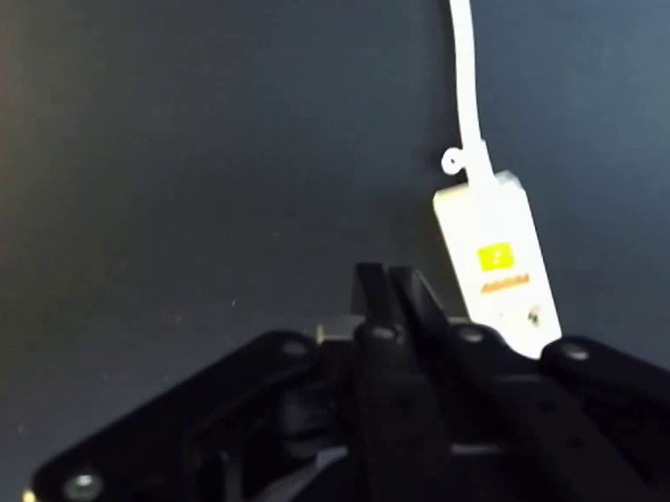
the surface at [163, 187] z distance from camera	42.3 centimeters
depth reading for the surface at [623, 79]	38.8 centimeters
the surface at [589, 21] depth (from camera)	37.4 centimeters
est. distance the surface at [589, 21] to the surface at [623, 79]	4.2 centimeters
